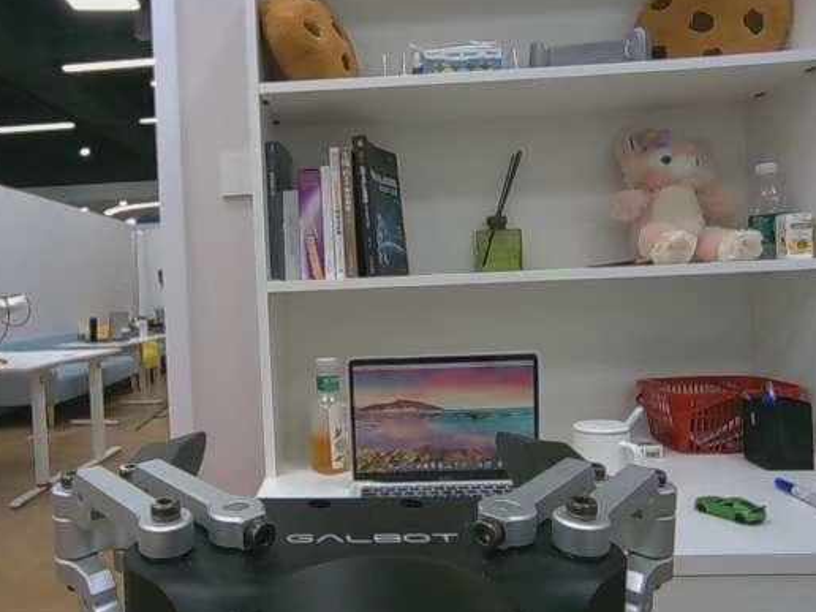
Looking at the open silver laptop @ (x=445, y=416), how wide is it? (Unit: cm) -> 20.2 centimeters
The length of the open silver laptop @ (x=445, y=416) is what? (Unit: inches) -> 11.8 inches
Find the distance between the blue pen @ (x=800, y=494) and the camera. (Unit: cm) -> 90.2 centimeters
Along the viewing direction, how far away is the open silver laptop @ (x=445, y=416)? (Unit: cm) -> 99.8 centimeters
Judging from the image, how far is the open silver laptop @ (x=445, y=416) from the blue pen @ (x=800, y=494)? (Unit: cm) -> 52.0 centimeters
